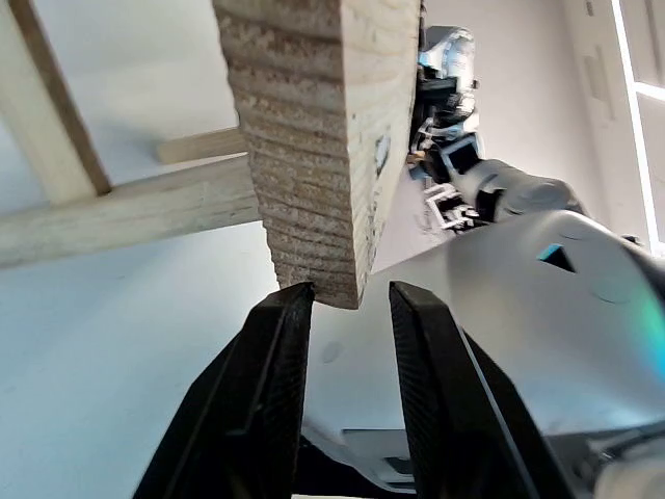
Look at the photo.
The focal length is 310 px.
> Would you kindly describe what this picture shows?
Two black gripper fingers are at the end of a rough-grained wooden piece, with more wooden bars on a pale surface to the left and white and black robotic equipment in a bright room to the right.
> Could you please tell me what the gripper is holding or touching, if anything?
The end of a wooden piece
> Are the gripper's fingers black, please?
Yes, the gripper's fingers are black.
> How far away from the viewer does the spot seen at (312, 134) sit?
7.3 cm
